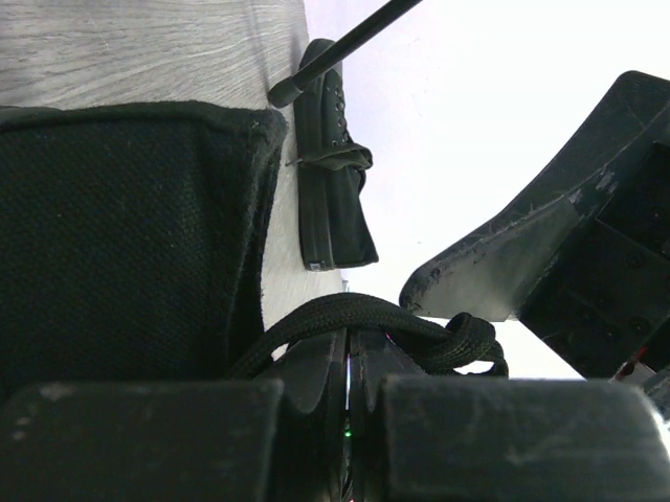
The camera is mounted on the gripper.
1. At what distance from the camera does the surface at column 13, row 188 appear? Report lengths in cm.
6.9
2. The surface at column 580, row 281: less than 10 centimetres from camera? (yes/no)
no
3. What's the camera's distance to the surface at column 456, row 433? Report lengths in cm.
3.1
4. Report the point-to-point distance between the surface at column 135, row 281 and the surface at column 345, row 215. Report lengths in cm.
36.4
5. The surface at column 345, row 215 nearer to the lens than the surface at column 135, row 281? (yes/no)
no
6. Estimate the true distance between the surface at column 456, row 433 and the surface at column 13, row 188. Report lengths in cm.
7.1
